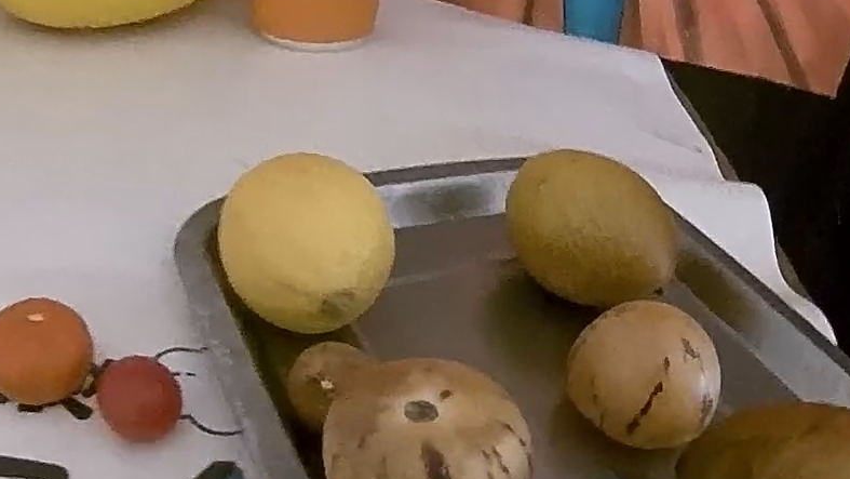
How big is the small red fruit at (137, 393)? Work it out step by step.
True size ≈ 2.4 cm
Opposite edges: (128, 357), (149, 441)
Size in pixels = √((149 − 128)² + (441 − 357)²) = 87 px
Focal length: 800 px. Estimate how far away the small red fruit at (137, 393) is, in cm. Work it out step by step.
Distance from the camera = focal length × true size / size in pixels = 800 × 2.4 / 87 = 22.1 cm
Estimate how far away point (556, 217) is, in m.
0.27
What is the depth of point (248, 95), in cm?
39.7
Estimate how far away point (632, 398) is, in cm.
22.2
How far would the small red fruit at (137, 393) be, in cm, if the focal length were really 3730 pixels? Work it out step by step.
Distance from the camera = focal length × true size / size in pixels = 3730 × 2.4 / 87 = 102.9 cm
